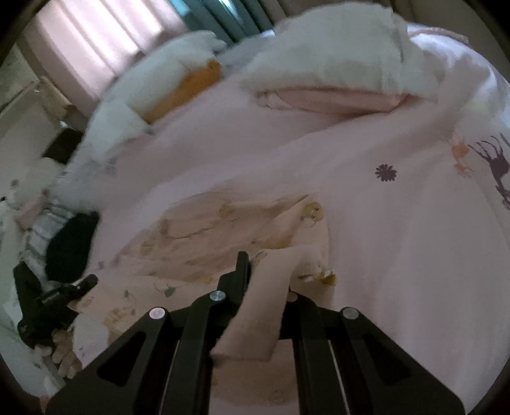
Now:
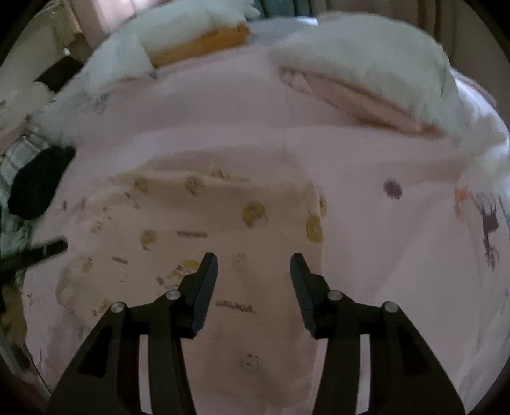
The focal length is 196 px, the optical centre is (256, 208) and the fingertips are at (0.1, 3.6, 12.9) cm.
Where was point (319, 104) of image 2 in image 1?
[299, 115]
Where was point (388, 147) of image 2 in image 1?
[370, 132]
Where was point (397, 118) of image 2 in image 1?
[370, 101]
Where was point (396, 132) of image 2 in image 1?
[375, 114]
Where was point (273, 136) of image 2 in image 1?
[268, 159]
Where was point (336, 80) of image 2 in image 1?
[303, 87]
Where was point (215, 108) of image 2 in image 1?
[212, 148]
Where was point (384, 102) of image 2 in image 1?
[351, 91]
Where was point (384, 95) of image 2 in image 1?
[348, 84]
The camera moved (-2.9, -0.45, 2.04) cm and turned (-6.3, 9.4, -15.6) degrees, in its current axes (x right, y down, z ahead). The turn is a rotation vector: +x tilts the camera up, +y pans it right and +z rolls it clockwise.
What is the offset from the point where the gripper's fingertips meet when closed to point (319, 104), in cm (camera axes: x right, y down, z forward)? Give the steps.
In image 1: (299, 115)
Lens distortion: too large to triangulate
Depth ≈ 23.8 cm
Right of the camera ≈ 9.0 cm
Down from the camera ≈ -14.5 cm
From the fingertips = (right, down, depth) - fingertips = (9.0, -14.5, 23.8) - (0.1, 3.6, 12.9) = (8.9, -18.1, 10.9) cm
Between the fingers? no
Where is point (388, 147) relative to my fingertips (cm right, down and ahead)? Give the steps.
In image 1: (370, 132)
Lens distortion: too large to triangulate
Depth ≈ 18.7 cm
Right of the camera ≈ 15.7 cm
Down from the camera ≈ -7.3 cm
From the fingertips = (right, down, depth) - fingertips = (15.7, -7.3, 18.7) - (0.1, 3.6, 12.9) = (15.6, -10.9, 5.8) cm
Between the fingers? no
